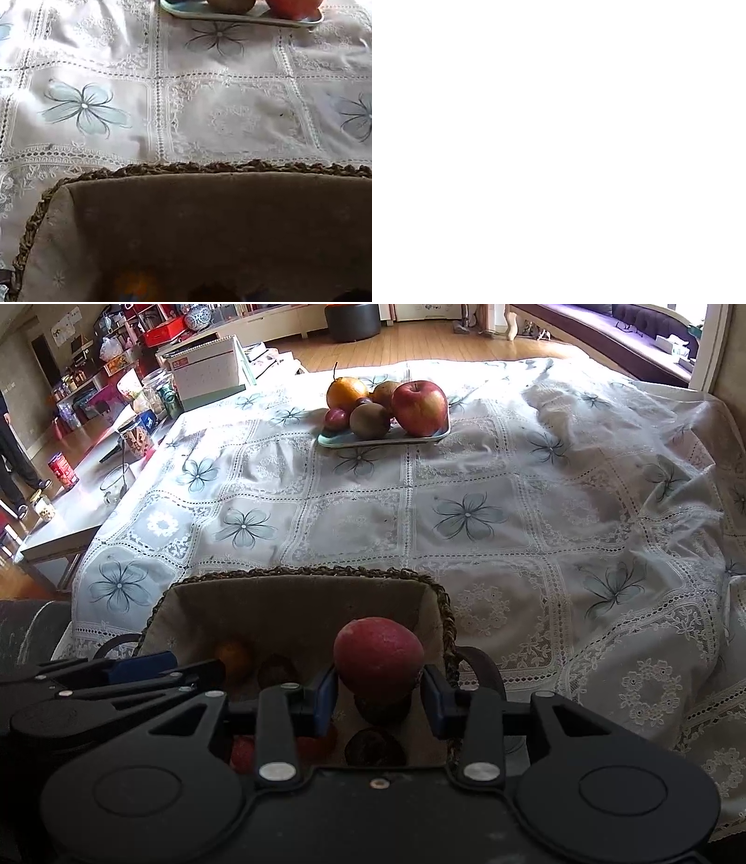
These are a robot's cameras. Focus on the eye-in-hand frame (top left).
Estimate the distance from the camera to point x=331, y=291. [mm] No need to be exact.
261 mm
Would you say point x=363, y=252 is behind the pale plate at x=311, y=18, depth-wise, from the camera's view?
no
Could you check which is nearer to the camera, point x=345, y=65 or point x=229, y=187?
point x=229, y=187
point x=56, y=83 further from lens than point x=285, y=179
yes
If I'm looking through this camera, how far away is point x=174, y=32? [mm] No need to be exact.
446 mm
